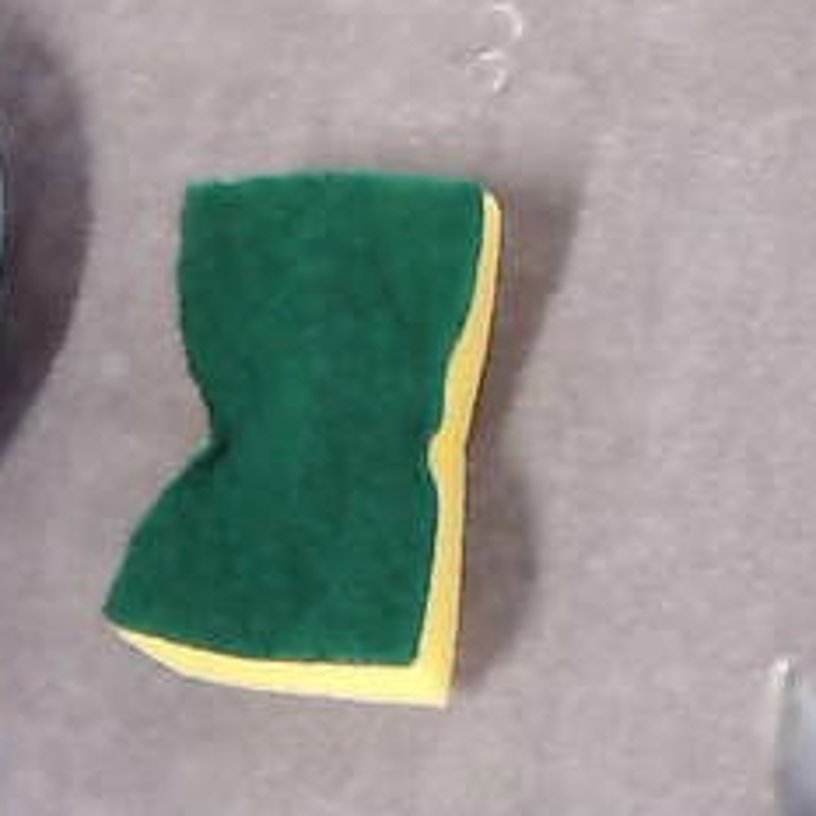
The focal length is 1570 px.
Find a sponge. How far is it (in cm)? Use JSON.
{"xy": [295, 565], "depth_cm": 29.5}
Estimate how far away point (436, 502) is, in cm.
29.9
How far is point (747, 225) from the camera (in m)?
0.320
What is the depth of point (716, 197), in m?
0.324
